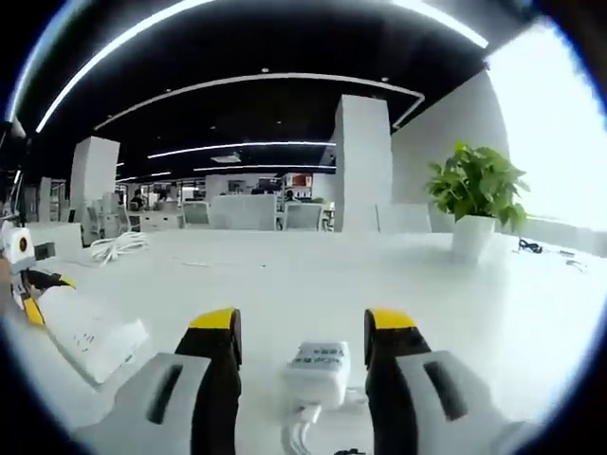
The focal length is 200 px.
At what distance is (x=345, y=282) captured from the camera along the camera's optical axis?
354 millimetres

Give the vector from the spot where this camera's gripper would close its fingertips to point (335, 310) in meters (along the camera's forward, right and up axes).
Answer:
(0.121, 0.032, -0.058)

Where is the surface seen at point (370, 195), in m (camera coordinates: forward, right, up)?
(2.544, 0.898, 0.399)

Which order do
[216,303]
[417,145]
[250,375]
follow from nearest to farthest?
[250,375]
[216,303]
[417,145]

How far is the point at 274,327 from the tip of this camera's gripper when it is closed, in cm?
10.8

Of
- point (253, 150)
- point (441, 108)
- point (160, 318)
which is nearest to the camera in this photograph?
point (160, 318)

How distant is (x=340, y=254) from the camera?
57.9cm

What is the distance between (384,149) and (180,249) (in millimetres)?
2732

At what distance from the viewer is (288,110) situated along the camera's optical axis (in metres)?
3.15

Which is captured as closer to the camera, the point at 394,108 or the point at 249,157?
the point at 394,108

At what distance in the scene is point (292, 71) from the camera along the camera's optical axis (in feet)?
6.91

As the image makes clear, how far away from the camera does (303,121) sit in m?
3.52

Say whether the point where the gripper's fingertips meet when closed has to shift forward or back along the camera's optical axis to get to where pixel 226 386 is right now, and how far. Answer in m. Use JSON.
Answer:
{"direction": "back", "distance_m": 0.073}

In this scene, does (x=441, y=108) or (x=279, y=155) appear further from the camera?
(x=279, y=155)

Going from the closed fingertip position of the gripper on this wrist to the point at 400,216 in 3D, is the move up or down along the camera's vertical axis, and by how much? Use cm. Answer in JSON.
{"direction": "up", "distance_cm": 11.7}

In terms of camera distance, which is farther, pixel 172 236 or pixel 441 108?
pixel 441 108

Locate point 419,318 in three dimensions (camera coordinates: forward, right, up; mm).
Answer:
(208, 152, -120)

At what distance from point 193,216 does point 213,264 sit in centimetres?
228.5

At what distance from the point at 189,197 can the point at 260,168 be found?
203.9 cm

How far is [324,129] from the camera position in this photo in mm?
3735

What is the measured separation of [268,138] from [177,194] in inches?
110.47

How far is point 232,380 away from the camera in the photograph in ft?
0.20

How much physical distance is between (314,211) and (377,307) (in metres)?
2.15

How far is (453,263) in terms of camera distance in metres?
0.43

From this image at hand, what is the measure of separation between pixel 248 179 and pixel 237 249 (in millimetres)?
4483

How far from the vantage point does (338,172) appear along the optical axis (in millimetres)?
2855

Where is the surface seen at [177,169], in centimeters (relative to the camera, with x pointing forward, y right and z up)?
(446.5, -335.2, 151.6)
